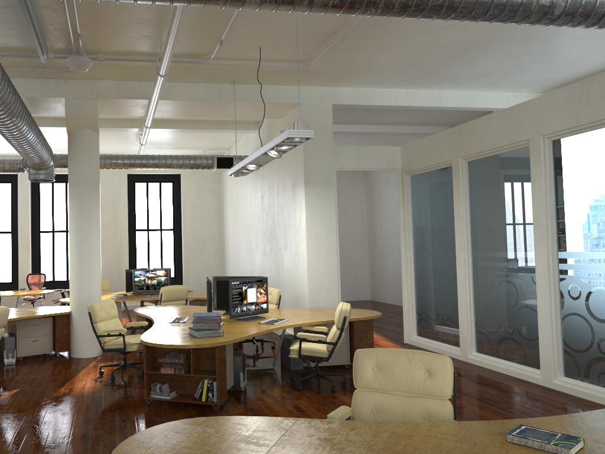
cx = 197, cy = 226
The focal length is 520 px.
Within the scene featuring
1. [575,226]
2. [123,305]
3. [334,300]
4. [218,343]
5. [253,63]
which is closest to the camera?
[218,343]

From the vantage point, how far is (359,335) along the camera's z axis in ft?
23.5

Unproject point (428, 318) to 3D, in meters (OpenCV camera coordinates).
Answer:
(3.77, 1.50, 8.55)

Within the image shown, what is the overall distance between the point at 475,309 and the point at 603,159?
2724mm

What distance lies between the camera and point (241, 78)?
8476 mm

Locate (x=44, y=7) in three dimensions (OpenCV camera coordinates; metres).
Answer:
(-1.72, -2.45, 5.87)

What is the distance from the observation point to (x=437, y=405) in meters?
3.21

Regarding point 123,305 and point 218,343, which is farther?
point 123,305

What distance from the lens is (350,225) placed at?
1630cm

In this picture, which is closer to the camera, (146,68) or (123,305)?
(146,68)

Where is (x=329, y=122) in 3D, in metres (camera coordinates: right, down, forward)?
(2.26, -1.80, 8.97)

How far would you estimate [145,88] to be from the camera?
8.48 meters

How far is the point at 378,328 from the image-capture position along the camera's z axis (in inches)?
420

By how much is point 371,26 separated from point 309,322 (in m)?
3.80

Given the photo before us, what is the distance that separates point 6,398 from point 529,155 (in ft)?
22.8

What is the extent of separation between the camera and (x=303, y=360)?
7.38m

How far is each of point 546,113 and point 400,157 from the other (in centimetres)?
311

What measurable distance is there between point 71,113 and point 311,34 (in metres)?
3.89

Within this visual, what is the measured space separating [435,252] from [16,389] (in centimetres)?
651

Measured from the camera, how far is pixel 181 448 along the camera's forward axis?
8.34ft

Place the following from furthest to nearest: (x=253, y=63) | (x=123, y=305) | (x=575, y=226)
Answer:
(x=123, y=305) > (x=253, y=63) > (x=575, y=226)

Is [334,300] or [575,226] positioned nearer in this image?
[575,226]

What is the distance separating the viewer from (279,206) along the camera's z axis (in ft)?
33.5
